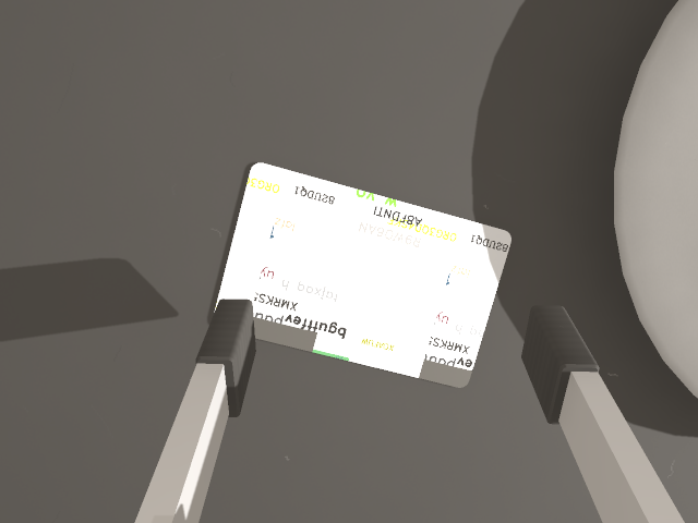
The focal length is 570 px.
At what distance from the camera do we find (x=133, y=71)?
0.17m

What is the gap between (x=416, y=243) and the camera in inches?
7.19

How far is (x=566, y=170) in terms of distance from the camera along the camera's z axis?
0.18m

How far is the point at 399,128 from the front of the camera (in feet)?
0.59

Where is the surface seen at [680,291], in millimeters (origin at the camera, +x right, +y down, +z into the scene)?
(104, 9, 179)

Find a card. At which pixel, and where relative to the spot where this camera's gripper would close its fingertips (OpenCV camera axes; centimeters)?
[363, 276], offset (-0.5, -1.2, 4.1)

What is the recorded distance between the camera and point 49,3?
0.17 metres

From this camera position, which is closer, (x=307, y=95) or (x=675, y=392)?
(x=307, y=95)

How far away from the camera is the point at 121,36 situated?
0.17m

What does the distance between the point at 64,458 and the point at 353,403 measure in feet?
0.31

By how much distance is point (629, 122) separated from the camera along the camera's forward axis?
16.6 cm

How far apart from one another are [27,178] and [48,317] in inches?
1.68

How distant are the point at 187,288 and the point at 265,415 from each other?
48mm

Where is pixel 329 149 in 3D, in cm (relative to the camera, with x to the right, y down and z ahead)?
(-0.6, -3.5, 17.8)

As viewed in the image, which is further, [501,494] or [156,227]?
[501,494]

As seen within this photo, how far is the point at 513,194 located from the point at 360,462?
101 mm

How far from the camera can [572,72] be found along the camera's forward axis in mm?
181
